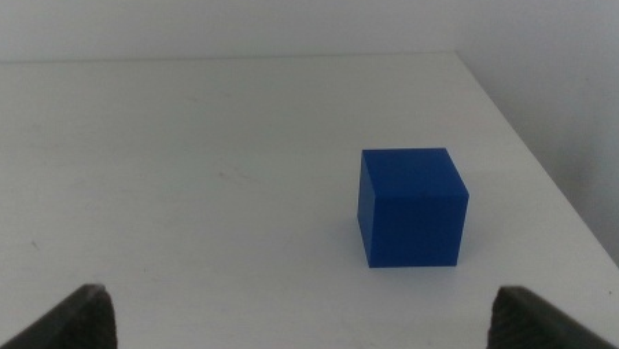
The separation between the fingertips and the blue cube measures 23.3 cm.
